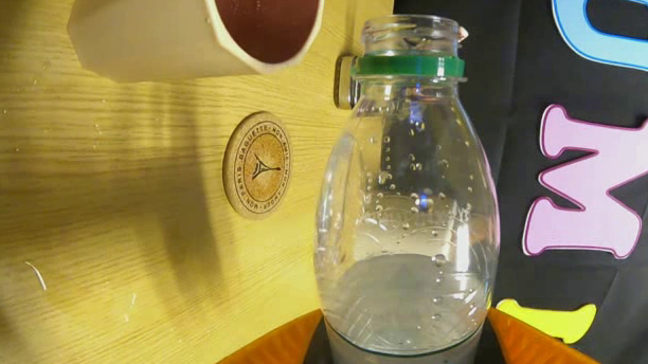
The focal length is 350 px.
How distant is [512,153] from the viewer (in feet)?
1.893

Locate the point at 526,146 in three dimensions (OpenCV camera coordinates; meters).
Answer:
(0.373, -0.075, 0.563)

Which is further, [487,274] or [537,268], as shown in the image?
[537,268]

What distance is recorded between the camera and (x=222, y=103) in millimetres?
259

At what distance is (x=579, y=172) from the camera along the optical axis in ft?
1.729

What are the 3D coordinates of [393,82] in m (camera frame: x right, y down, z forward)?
(0.018, -0.031, 0.089)

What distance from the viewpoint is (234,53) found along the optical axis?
0.100 m

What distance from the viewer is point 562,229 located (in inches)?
22.24

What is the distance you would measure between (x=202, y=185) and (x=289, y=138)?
116mm

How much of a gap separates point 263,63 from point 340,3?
0.388m

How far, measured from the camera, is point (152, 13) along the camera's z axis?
0.305ft

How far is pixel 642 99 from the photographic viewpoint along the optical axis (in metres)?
0.439

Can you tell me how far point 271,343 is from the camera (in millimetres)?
117

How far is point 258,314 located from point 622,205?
68.2 cm

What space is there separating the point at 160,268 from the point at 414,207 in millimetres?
190

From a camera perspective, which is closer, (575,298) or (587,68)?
(587,68)

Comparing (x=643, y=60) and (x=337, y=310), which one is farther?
(x=643, y=60)
